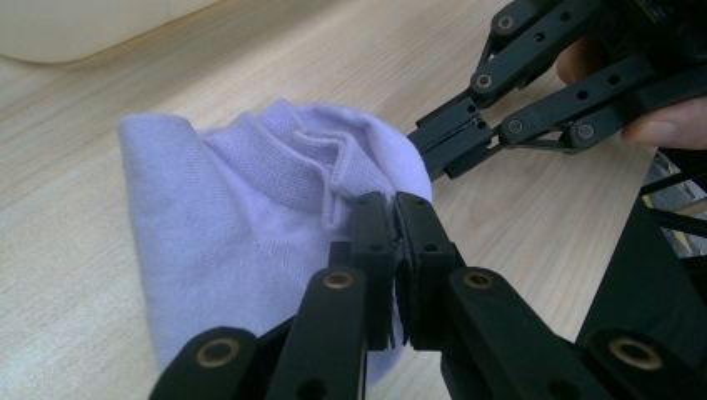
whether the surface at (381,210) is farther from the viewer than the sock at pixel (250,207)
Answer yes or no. No
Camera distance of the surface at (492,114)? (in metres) About 0.197 metres from the camera.
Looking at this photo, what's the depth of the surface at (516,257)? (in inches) 6.8 inches, roughly.
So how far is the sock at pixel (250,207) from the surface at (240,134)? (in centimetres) About 2.5 centimetres.
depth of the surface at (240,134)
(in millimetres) Somewhere near 119 millimetres.
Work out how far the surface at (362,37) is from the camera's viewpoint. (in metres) Its depth is about 0.182 metres.
